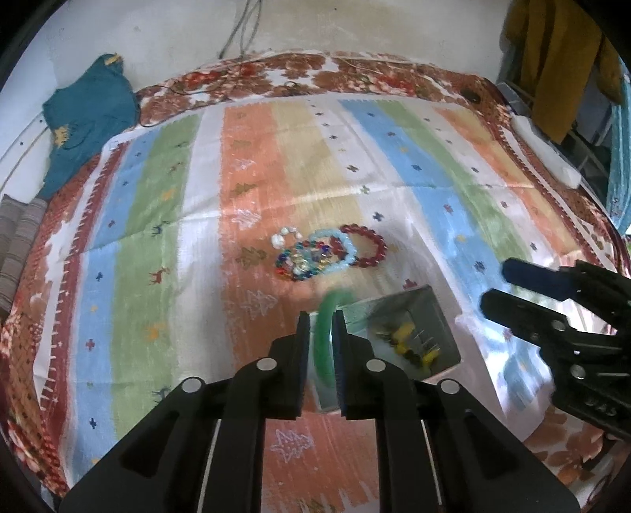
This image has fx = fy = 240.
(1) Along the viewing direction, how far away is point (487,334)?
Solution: 10.1 inches
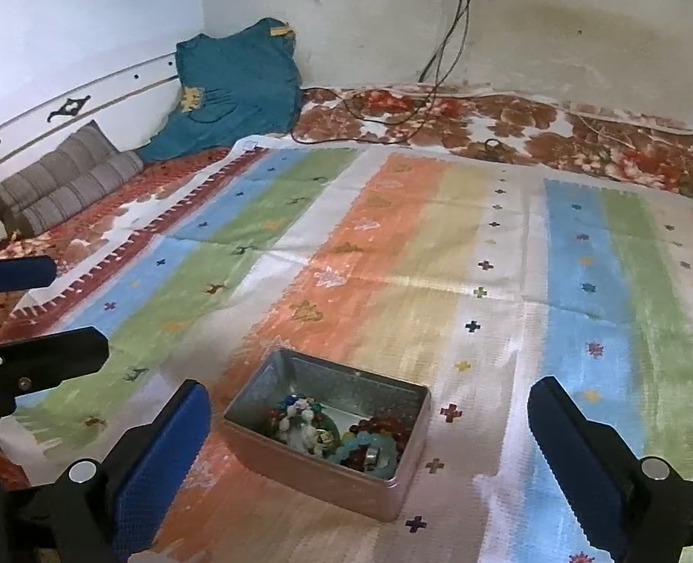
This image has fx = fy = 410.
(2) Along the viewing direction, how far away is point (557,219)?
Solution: 23.5 inches
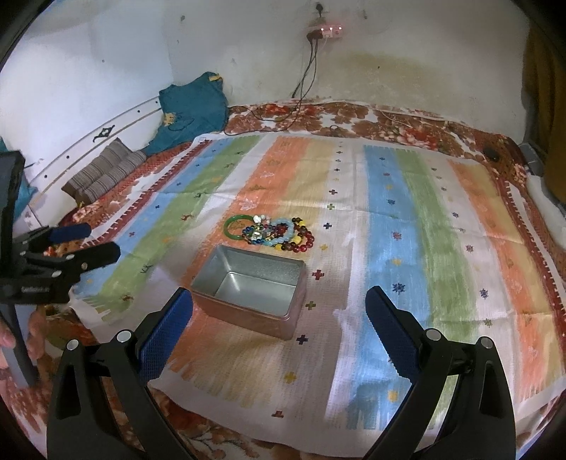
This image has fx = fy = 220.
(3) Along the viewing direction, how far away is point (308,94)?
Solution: 37.1 inches
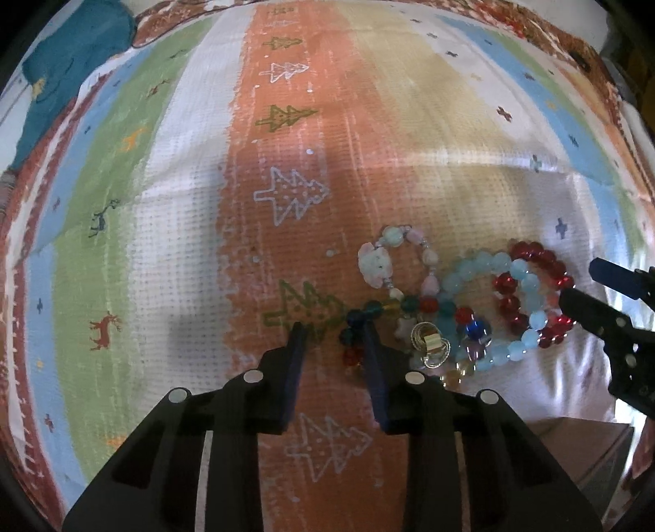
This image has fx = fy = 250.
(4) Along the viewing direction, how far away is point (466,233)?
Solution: 5.1 inches
